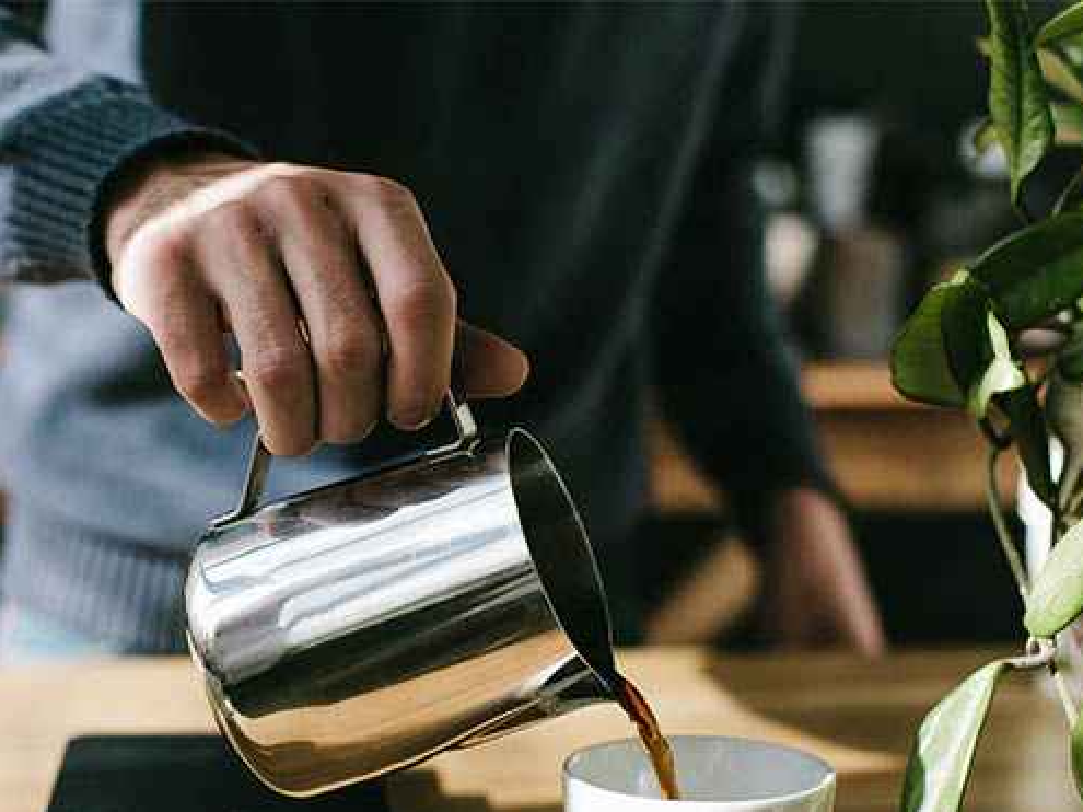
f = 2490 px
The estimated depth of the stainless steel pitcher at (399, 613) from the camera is 0.730 m.
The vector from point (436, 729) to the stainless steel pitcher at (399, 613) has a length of 0.038 m.
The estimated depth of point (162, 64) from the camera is 1.117 m.
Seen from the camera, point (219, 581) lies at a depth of 0.753 m.
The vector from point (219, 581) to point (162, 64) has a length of 0.429 m.
